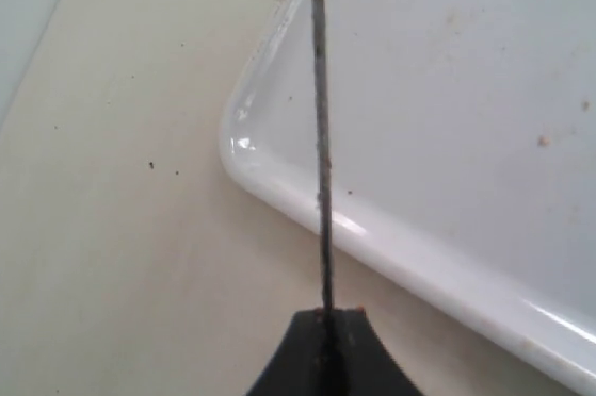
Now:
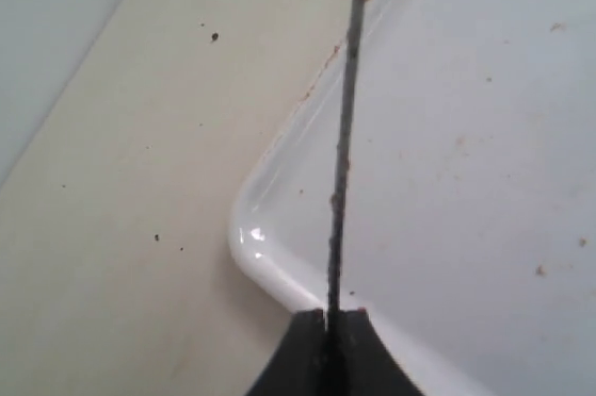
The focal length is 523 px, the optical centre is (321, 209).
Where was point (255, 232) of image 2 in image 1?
[245, 143]
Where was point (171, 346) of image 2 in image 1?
[174, 267]
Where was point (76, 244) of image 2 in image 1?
[73, 181]
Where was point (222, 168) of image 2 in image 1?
[208, 85]
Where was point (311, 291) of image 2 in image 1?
[306, 191]
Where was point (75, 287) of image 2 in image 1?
[76, 223]
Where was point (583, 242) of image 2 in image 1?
[586, 105]
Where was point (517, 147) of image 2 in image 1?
[512, 16]
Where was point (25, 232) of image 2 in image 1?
[23, 176]
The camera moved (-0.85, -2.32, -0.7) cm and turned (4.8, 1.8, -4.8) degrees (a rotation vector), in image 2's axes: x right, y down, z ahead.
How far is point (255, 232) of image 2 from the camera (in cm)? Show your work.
In image 1: (245, 143)
Lens distortion: small
With the camera's turn undone = (245, 143) rotated by (-4.8, -1.8, 4.8) degrees = (233, 180)
Shift in y = 180 - 232 = -52 px
Pixels from centre = 180 - 209 = -29 px
Depth = (focal length * move down - pixels from centre * move ahead) / shift = (523 * (-2.32) - (-29) * (-0.7)) / (-52) = (-1213.36 - 20.3) / (-52) = -1233.66 / (-52) = 23.7 cm
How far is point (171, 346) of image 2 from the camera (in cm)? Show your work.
In image 1: (174, 267)
Lens distortion: small
With the camera's turn undone = (174, 267) rotated by (-4.8, -1.8, 4.8) degrees = (148, 299)
Shift in y = 299 - 346 = -47 px
Pixels from centre = 299 - 209 = 90 px
Depth = (focal length * move down - pixels from centre * move ahead) / shift = (523 * (-2.32) - 90 * (-0.7)) / (-47) = (-1213.36 - (-63)) / (-47) = -1150.36 / (-47) = 24.5 cm
